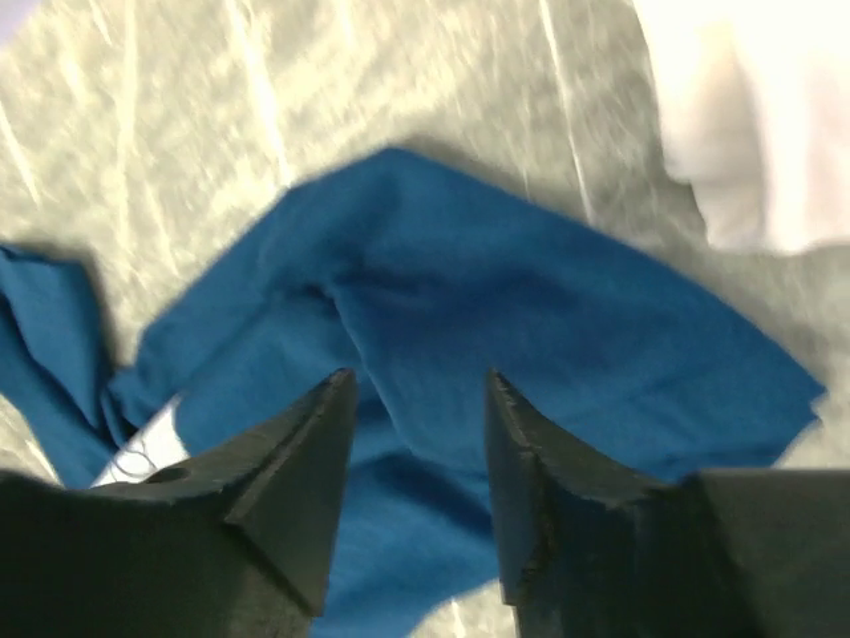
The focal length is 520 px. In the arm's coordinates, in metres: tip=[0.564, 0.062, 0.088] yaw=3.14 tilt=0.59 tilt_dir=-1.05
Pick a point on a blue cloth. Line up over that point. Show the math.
Blue cloth: pixel (393, 269)
Spot straight below the gripper: (471, 313)
Offset right in the image ≈ -0.033 m
Offset up in the image ≈ 0.014 m
Image right, in the arm's axes = (cos(yaw), sin(yaw)) = (cos(3.14), sin(3.14)) = (-1.000, 0.002)
Image up, in the arm's axes = (-sin(yaw), cos(yaw)) = (-0.002, -1.000)
Move = offset right · image right + offset up · image up = -0.033 · (-1.000, 0.002) + 0.014 · (-0.002, -1.000) = (0.033, -0.014) m
New position = tip + move = (0.564, 0.062) + (0.033, -0.014) = (0.597, 0.048) m
Distance to move = √(0.033² + (-0.014)²) = 0.036 m
Lined up already (within 0.02 m)? 0.036 ≥ 0.02, so no
